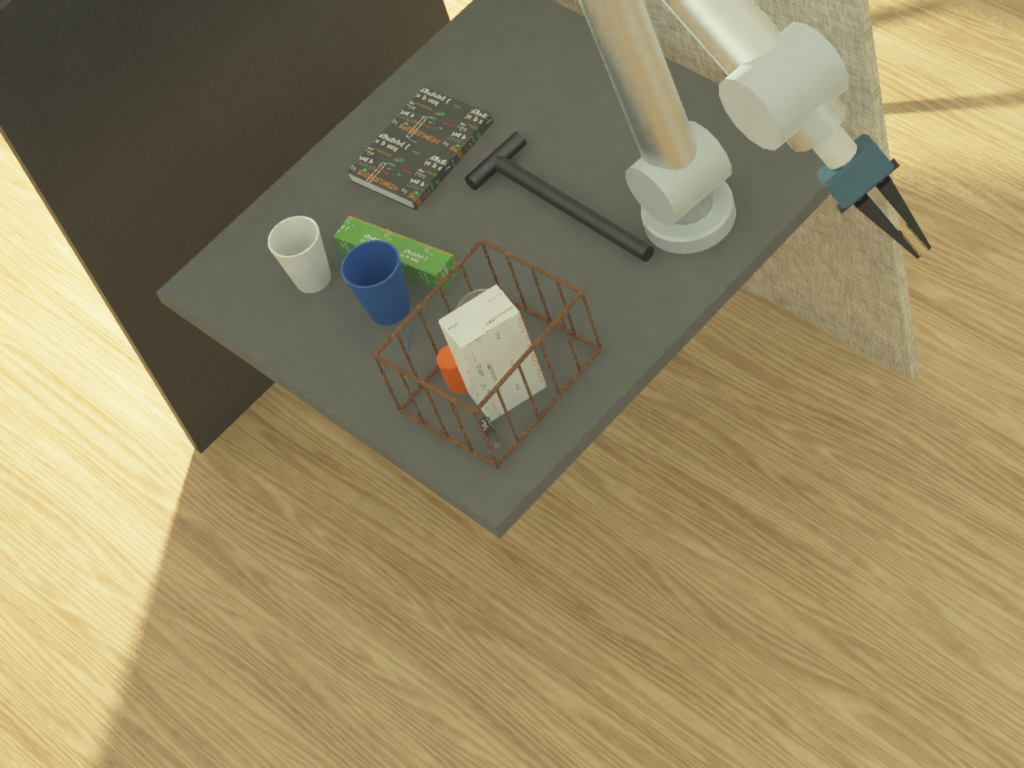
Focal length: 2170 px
Q1. What depth does the camera see the cup at (301, 253) at in m?
A1. 3.18 m

Q2. Can you estimate how far the cup at (301, 253) is from the point at (449, 570) in m?
A2. 0.72 m

Q3. Estimate the real-world distance between the box at (410, 251) and the point at (991, 282). In m, please.
A3. 1.11 m

Q4. please estimate depth for the box at (410, 251)
In m, please.
A4. 3.21 m

Q5. What is the true 3D distance from the point at (119, 505) to the point at (383, 245) in m?
A5. 1.00 m

Q6. Could you work out the distance between the point at (34, 525) and the point at (268, 379) in m?
A6. 0.50 m

Q7. Distance of the point at (119, 505) from the lens in m?
A7. 3.90 m

